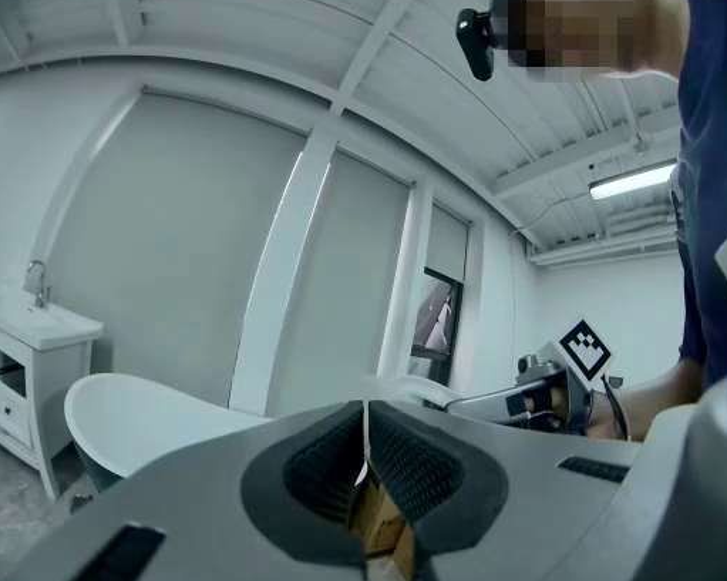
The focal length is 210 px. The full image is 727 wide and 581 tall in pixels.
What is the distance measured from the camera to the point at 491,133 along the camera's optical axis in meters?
1.47

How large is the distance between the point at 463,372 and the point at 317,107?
264.2 cm

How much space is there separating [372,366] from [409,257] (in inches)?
35.92

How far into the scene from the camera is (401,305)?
1611 millimetres

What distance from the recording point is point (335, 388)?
4.701ft

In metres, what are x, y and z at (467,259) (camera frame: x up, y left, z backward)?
(0.341, -1.137, -2.224)

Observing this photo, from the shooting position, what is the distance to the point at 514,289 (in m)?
2.32

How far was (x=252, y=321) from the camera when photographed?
111.8 centimetres

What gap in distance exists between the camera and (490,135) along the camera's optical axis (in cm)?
150.6

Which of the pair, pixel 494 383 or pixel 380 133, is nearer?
pixel 380 133

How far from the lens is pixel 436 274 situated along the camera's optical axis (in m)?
2.03

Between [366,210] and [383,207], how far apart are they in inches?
7.00

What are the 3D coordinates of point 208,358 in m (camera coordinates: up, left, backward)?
(-0.398, 0.925, -1.084)

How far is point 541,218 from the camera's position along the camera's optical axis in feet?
7.27

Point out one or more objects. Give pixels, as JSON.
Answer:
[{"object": "tub", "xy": [145, 413]}]

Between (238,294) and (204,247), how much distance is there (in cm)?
36.7

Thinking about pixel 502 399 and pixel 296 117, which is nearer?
pixel 502 399

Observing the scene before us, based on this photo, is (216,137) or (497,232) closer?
(216,137)
